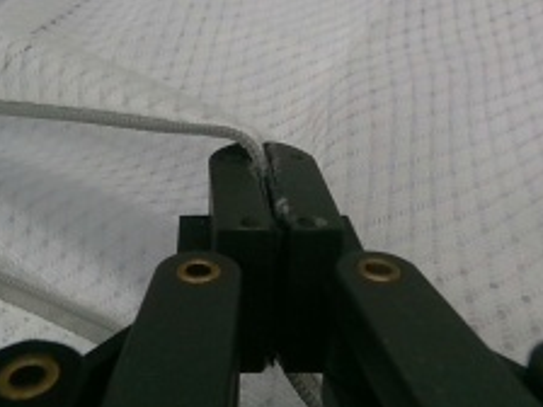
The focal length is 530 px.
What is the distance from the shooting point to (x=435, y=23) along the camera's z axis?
0.191 metres

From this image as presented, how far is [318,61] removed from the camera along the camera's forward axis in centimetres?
18.5

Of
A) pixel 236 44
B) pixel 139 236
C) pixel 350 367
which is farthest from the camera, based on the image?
pixel 236 44

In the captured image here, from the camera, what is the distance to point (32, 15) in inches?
7.82

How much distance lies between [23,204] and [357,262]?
4.18 inches

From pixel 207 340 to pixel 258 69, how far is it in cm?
13.7

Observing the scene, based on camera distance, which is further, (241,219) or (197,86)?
(197,86)

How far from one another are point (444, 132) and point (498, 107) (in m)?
0.020

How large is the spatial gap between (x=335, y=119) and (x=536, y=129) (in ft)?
0.190

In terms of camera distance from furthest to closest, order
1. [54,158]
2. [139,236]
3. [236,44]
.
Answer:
[236,44], [54,158], [139,236]

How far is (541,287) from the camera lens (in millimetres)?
133

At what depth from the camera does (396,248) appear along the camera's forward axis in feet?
0.427

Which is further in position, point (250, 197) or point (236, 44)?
point (236, 44)

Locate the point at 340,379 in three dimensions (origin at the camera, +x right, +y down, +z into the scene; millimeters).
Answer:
(10, 25, 78)

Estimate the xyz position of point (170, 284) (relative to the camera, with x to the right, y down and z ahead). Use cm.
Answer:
(-1.4, 1.1, 7.0)

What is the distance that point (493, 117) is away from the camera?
163mm

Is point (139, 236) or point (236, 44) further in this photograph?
point (236, 44)

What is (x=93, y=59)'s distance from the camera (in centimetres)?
17.7

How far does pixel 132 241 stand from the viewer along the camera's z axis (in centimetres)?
13.0

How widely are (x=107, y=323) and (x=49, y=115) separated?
3.32 inches

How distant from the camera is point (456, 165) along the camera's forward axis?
0.501 ft

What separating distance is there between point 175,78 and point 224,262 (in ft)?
0.392

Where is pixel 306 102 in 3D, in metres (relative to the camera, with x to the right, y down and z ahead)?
(0.011, -0.034, 0.175)
